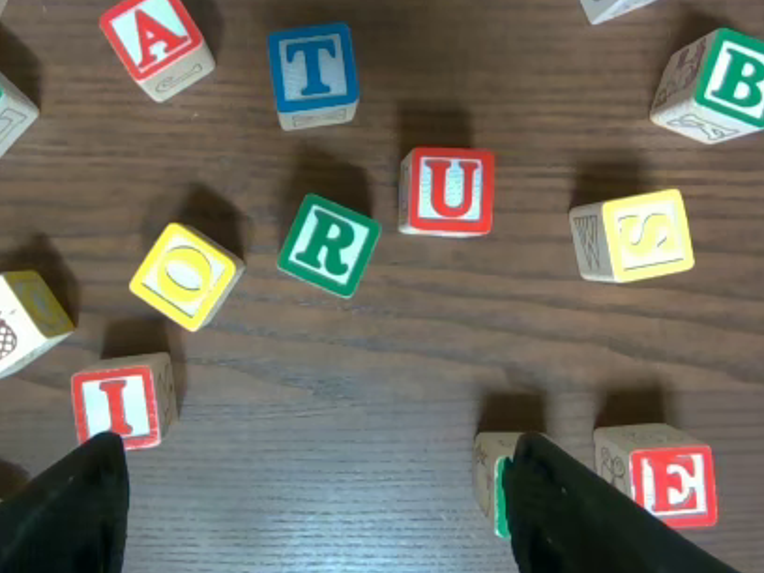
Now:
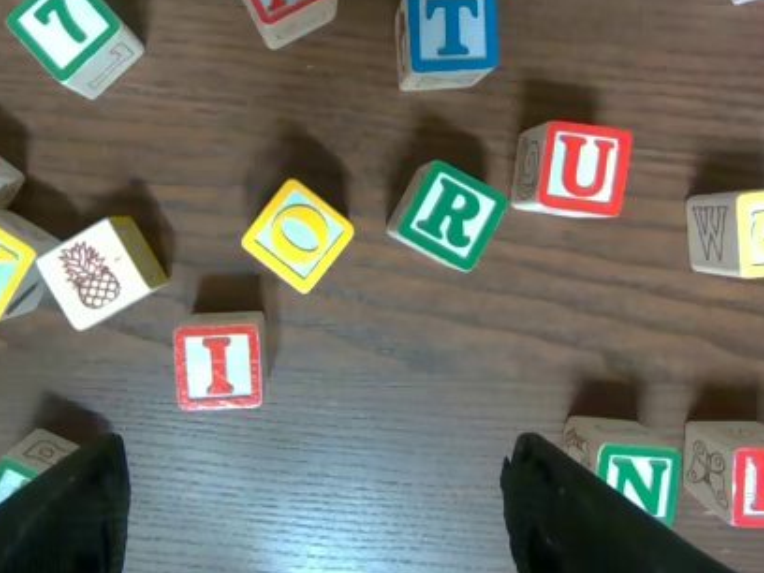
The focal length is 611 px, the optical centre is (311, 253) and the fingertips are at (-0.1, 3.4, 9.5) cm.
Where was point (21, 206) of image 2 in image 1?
out of view
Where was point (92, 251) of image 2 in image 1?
out of view
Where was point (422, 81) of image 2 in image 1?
[295, 120]
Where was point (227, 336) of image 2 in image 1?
[122, 378]
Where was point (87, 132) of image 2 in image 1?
out of view
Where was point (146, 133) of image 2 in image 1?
[46, 190]
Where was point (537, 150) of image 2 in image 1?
[408, 176]
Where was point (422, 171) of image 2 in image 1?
[301, 205]
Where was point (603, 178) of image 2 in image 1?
[471, 198]
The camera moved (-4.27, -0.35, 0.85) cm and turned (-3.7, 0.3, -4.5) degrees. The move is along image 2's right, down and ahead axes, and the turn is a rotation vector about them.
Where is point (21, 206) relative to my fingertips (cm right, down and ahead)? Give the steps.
Match in image 1: out of view, so can't triangulate
Depth by eye ≈ 24.0 cm
Right of the camera = (x − centre x) × depth ÷ focal length = (21 − 311) × 24.0 ÷ 611 = -11.4 cm
Down from the camera = (y − centre y) × depth ÷ focal length = (206 − 253) × 24.0 ÷ 611 = -1.8 cm
From the fingertips = (right, down, depth) − fingertips = (-11.4, -1.8, 24.0) − (-0.1, 3.4, 9.5) = (-11.3, -5.2, 14.5) cm
If I closed now, would that point be between the fingertips? no
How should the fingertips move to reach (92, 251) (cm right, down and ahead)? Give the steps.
Match in image 1: out of view, so can't triangulate
Depth by eye ≈ 21.0 cm
Right of the camera = (x − centre x) × depth ÷ focal length = (92 − 311) × 21.0 ÷ 611 = -7.5 cm
Down from the camera = (y − centre y) × depth ÷ focal length = (251 − 253) × 21.0 ÷ 611 = -0.1 cm
From the fingertips = (right, down, depth) − fingertips = (-7.5, -0.1, 21.0) − (-0.1, 3.4, 9.5) = (-7.4, -3.5, 11.5) cm
If I closed now, would that point be between the fingertips? no
